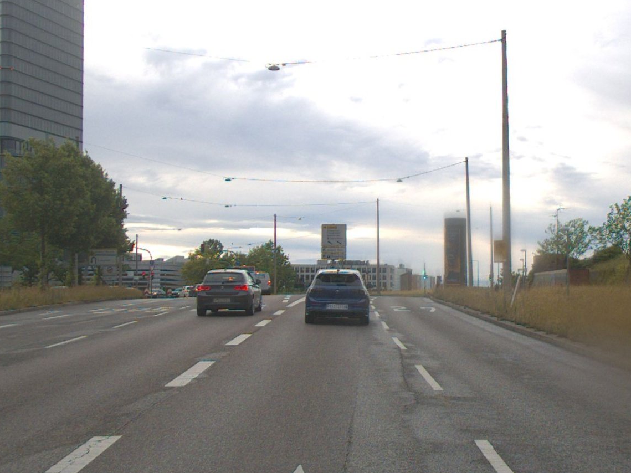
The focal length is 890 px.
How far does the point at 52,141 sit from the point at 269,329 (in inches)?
1362

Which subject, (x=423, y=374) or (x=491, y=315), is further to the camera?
(x=491, y=315)

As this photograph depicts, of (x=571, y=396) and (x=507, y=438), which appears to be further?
(x=571, y=396)

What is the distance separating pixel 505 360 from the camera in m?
14.0

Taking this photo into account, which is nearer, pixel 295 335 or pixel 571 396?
pixel 571 396

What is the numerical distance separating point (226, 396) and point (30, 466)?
3.55 m

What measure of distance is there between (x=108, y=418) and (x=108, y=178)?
68.8 m

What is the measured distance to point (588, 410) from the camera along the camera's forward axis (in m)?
8.92

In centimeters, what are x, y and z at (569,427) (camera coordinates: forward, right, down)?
(789, 229, 165)

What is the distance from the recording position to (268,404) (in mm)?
9307

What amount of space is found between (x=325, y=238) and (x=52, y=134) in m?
29.5

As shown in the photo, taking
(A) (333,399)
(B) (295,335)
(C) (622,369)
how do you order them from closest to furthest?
(A) (333,399) < (C) (622,369) < (B) (295,335)

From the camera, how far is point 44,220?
50370 mm

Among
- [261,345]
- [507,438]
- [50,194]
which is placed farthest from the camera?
[50,194]

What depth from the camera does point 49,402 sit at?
383 inches

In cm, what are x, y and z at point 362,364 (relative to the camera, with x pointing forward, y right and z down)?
(1317, 70, 180)

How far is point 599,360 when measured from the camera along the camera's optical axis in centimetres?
1414

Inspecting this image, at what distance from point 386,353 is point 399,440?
7518mm

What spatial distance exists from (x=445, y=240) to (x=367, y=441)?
1986 inches

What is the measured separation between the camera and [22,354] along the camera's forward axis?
15.2m

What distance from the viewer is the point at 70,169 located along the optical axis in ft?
163

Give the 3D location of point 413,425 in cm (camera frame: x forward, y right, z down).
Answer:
(812, 90, 165)

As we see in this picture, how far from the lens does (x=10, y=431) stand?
823 centimetres
